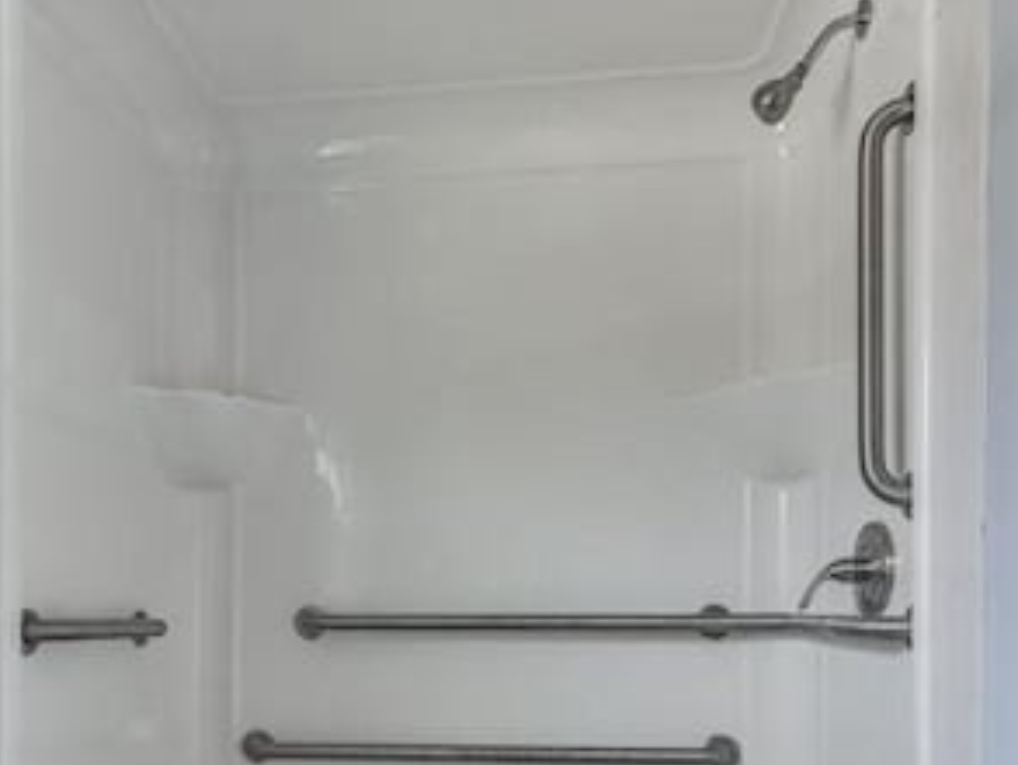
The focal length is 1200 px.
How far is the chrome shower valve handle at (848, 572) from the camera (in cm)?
184.2
